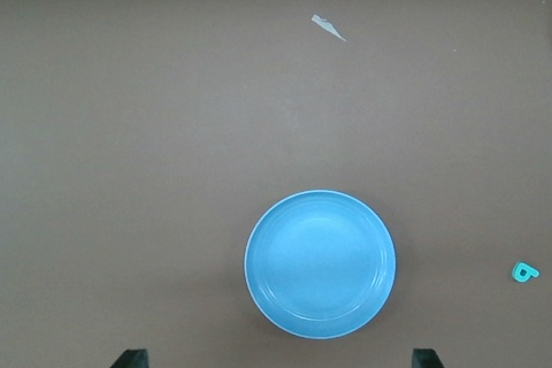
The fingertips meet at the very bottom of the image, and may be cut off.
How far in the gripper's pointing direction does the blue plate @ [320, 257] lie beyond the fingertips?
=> Roughly 43.4 cm.
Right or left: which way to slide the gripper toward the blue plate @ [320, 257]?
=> Confirmed: right.
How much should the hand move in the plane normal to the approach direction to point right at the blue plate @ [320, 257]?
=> It's 2.4 cm to the right and 6.6 cm down.
